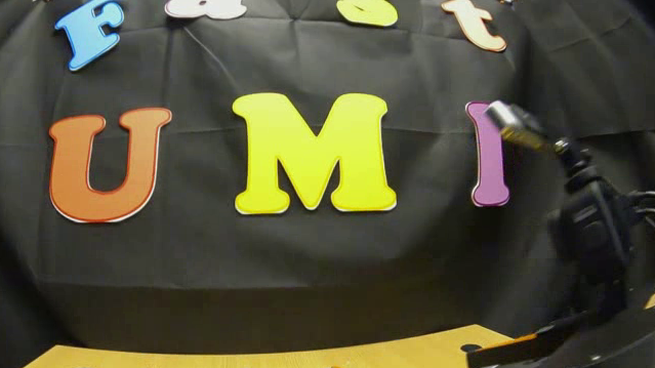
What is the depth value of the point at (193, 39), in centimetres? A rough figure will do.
Its depth is about 68 cm.
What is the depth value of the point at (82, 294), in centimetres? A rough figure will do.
Its depth is about 47 cm.
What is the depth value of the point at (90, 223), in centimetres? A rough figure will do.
Its depth is about 51 cm.
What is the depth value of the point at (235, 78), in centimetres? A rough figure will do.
Its depth is about 68 cm.
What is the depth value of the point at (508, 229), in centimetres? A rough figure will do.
Its depth is about 79 cm.
